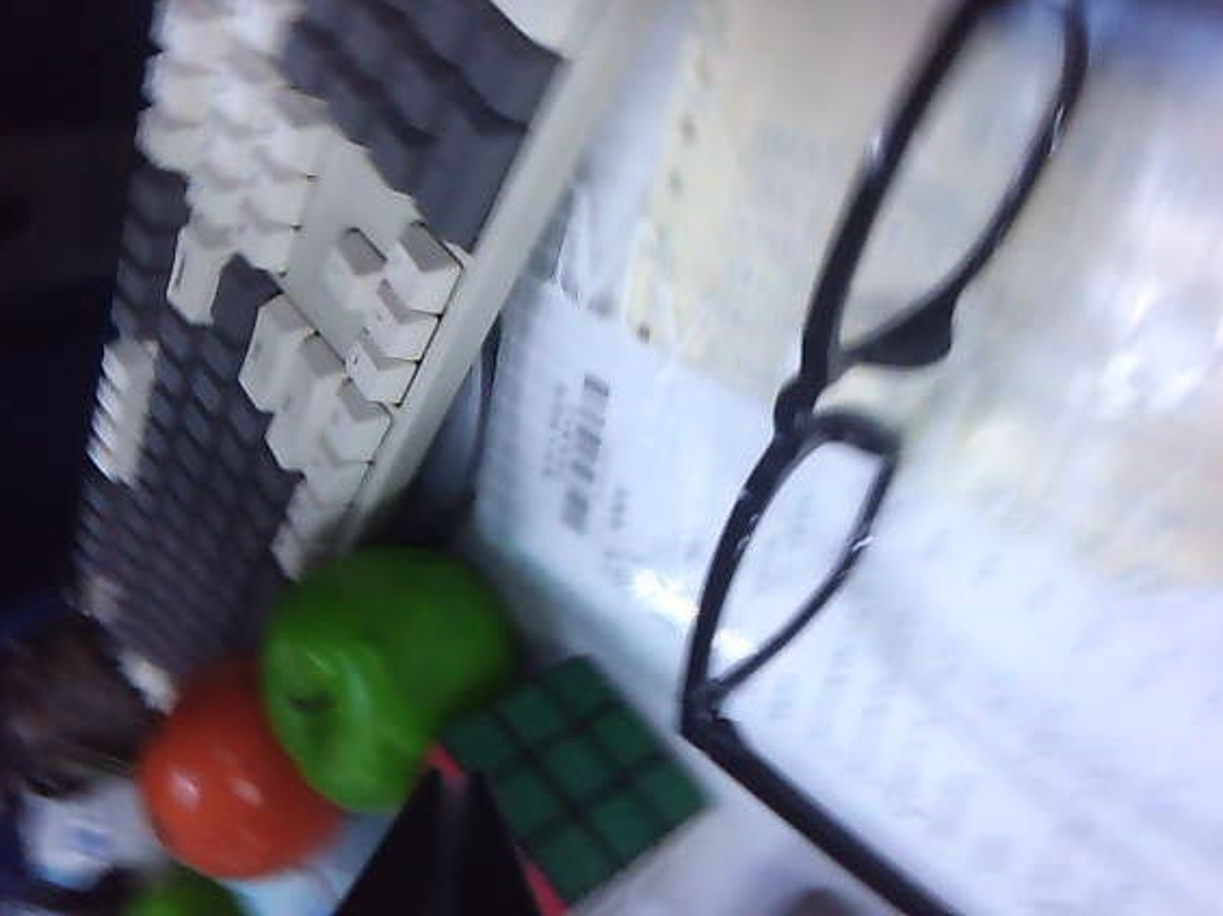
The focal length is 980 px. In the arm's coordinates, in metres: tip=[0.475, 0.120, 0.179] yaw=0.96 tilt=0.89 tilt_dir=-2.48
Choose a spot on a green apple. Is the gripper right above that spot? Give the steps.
Green apple: pixel (384, 668)
Going straight down, the gripper lands at: (1057, 466)
Gap right in the image ≈ -0.150 m
Gap up in the image ≈ -0.099 m
Image right, in the arm's axes = (cos(yaw), sin(yaw)) = (cos(0.96), sin(0.96)) = (0.574, 0.819)
Image up, in the arm's axes = (-sin(yaw), cos(yaw)) = (-0.819, 0.574)
Move = gap right × image right + gap up × image up = -0.150 × (0.574, 0.819) + (-0.099) × (-0.819, 0.574) = (-0.005, -0.180) m
New position = tip + move = (0.475, 0.120) + (-0.005, -0.180) = (0.470, -0.060) m
Distance to move = √((-0.005)² + (-0.180)²) = 0.180 m
Lined up (within 0.02 m)? 0.180 ≥ 0.02, so no
